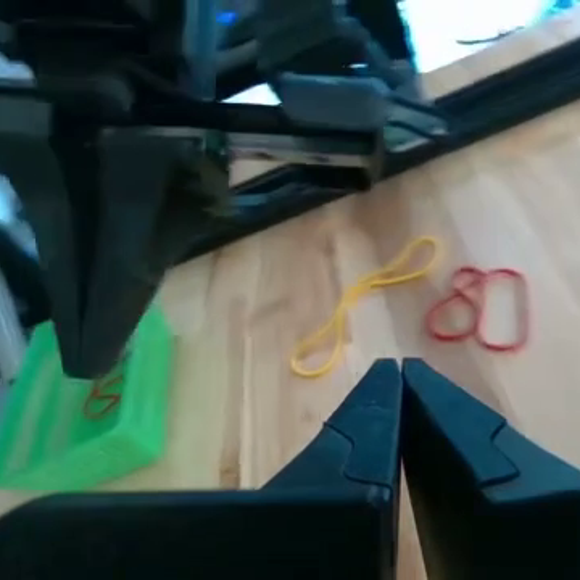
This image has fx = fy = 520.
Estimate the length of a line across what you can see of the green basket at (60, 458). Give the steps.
Physical size ≈ 11.9 cm
Edges: (12, 393), (166, 403)
Size in pixels = √((166 - 12)² + (403 - 393)²) = 154 px
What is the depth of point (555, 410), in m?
0.288
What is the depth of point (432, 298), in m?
0.378
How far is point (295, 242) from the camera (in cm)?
48.9
